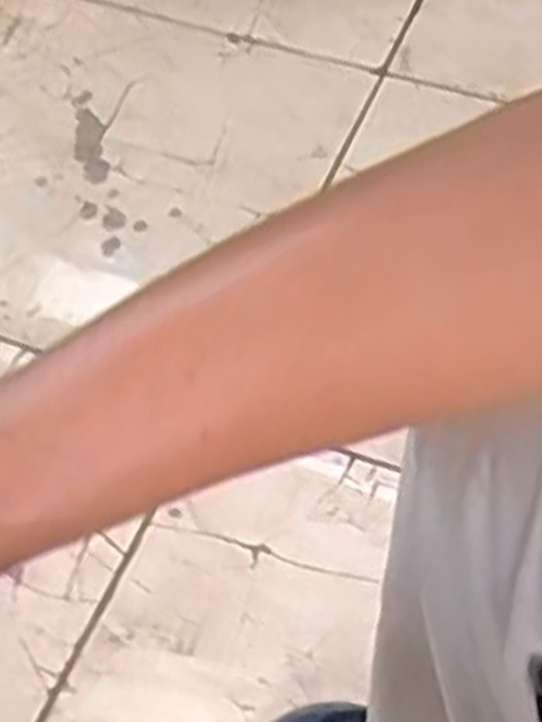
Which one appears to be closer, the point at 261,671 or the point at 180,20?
the point at 261,671

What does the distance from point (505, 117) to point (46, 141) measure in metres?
0.770

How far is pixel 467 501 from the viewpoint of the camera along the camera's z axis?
1.008ft

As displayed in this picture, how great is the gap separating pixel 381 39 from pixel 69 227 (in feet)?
1.120

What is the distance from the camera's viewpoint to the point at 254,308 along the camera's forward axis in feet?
0.873

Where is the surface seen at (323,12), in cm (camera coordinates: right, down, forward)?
(4.8, -32.1, 105.1)

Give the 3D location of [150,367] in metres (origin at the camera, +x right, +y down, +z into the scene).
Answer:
(-0.030, 0.002, 0.277)

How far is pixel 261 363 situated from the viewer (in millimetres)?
268

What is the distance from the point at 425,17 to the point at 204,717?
0.669 meters

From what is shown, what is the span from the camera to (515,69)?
103.8cm

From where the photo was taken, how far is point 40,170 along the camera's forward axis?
967 millimetres

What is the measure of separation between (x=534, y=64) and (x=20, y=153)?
47.2 cm

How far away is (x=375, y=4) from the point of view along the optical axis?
1.059m

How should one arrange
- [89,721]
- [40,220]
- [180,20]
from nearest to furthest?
1. [89,721]
2. [40,220]
3. [180,20]

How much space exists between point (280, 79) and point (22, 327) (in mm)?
334

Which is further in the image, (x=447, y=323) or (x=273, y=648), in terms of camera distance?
(x=273, y=648)

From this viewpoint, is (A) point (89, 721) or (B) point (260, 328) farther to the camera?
(A) point (89, 721)

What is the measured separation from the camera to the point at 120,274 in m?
0.906

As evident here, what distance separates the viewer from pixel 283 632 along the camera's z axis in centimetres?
73.4

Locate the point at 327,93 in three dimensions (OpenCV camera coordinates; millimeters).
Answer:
(50, -236, 1004)

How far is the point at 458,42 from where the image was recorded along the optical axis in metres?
1.038

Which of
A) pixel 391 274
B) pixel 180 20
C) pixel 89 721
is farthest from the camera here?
pixel 180 20
